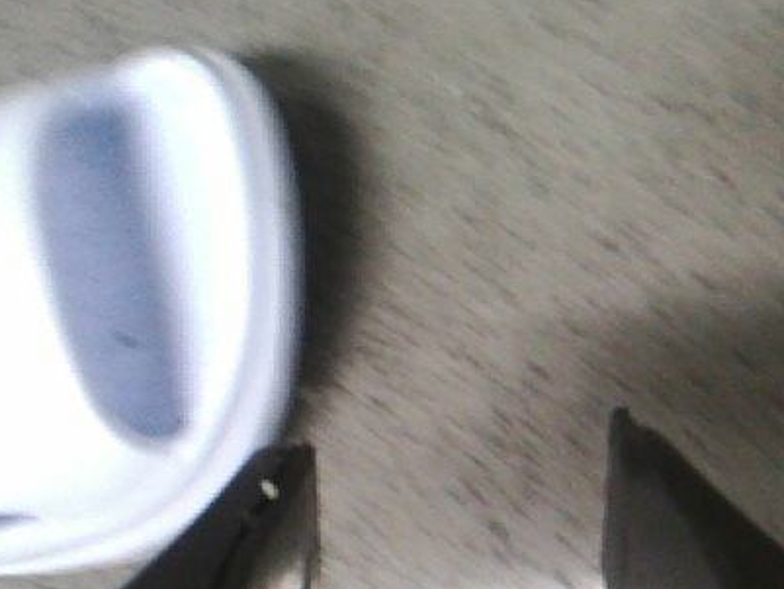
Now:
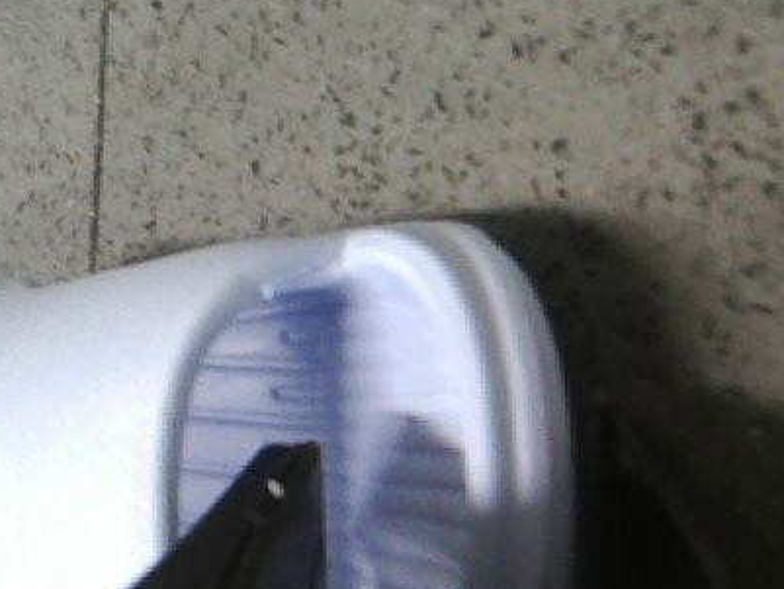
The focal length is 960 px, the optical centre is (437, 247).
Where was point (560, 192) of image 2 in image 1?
[253, 38]
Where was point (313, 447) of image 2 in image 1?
on the gripper
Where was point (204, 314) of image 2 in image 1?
[34, 110]
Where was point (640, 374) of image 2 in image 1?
[317, 129]
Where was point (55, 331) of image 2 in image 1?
out of view
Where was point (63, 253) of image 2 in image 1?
out of view
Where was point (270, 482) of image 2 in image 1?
on the gripper
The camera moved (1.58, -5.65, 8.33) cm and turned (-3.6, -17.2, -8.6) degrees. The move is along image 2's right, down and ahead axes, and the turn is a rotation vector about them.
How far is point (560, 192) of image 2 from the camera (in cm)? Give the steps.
Match in image 1: (253, 38)
Lens distortion: small
With the camera's turn undone = (253, 38) rotated by (3.6, 17.2, 8.6) degrees = (581, -28)
Shift in y = -28 - 192 = -220 px
Pixels from centre = -28 - 247 = -275 px
Depth = (focal length * move down - pixels from centre * move ahead) / shift = (960 * (-5.65) - (-275) * 8.33) / (-220) = (-5424 - (-2290.75)) / (-220) = -3133.25 / (-220) = 14.2 cm
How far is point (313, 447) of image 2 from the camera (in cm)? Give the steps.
Match in image 1: it moves with the camera, so can't triangulate
Depth by eye ≈ 11.2 cm
